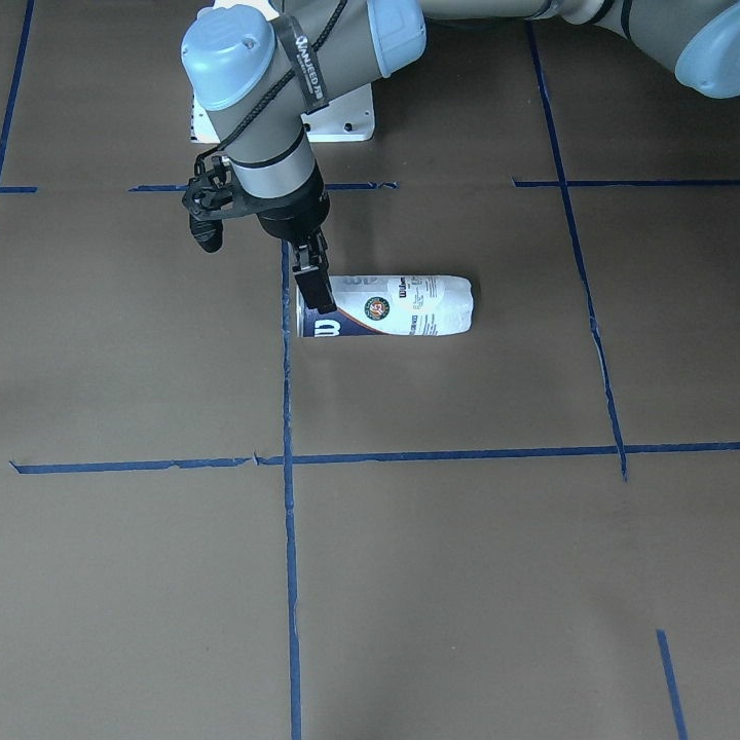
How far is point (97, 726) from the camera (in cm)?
71.2
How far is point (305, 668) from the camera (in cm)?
74.4
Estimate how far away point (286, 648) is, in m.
0.75
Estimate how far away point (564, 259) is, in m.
0.96
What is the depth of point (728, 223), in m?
1.01
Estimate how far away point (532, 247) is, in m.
0.97
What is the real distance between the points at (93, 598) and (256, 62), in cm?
56.3
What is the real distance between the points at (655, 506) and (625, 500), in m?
0.03
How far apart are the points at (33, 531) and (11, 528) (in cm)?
2.4
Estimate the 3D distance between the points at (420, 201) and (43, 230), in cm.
51.3
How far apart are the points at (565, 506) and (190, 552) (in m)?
0.43
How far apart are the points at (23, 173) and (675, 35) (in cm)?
81.9
